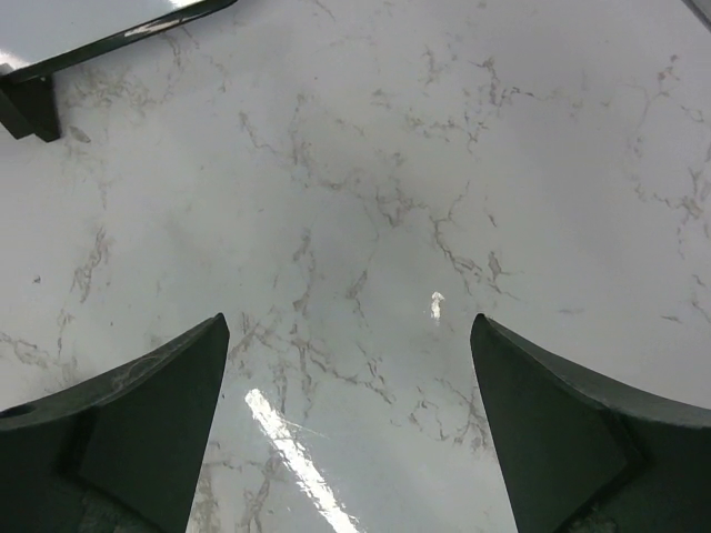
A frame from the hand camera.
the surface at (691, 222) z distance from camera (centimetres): 20.0
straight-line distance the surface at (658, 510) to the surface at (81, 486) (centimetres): 8.9
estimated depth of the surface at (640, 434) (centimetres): 6.2
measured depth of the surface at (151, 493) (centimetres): 9.4
